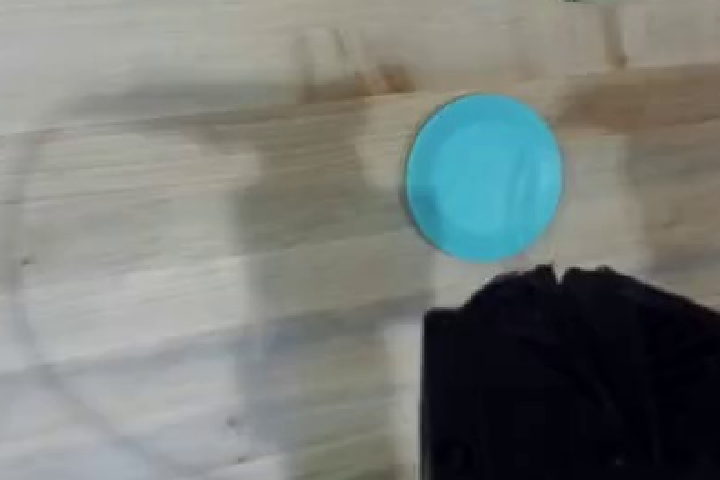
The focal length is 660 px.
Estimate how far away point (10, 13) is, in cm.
38.2
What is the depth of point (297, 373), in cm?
44.6
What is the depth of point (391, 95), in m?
0.444
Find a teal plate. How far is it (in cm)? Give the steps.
Location: (482, 173)
Endpoints: (484, 95), (484, 260)
Span in pixels = 260 − 95 = 165 px
Real span ≈ 11.5 cm
Depth = focal length × real span / span in pixels = 660 × 11.5 / 165 = 46.0 cm
